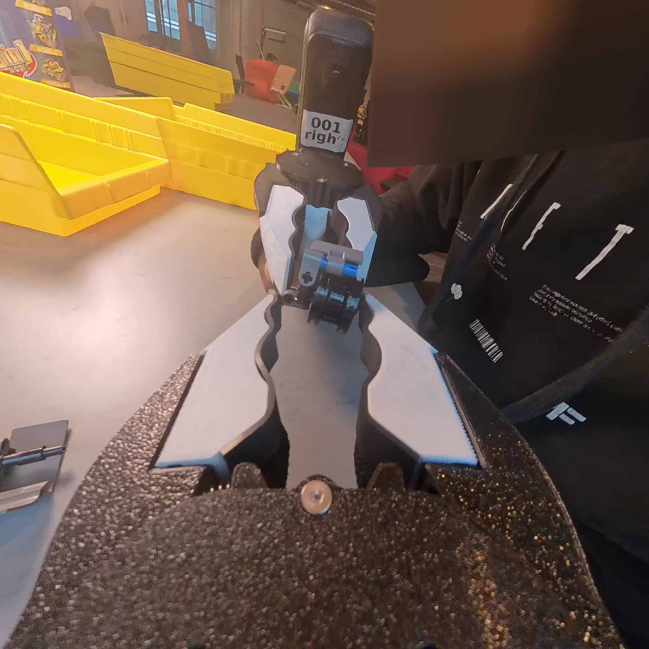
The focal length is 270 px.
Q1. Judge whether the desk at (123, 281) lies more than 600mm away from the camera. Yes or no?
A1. no

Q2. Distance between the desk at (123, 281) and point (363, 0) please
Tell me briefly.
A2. Roughly 5666mm.

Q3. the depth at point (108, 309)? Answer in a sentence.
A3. I'd estimate 237mm.

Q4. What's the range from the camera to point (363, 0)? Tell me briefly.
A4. Around 3745mm.

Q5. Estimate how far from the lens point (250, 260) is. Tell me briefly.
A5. About 352mm.

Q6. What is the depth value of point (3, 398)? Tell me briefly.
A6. About 166mm.

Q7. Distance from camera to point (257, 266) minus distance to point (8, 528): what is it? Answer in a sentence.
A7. Point (257, 266) is 102mm farther back.

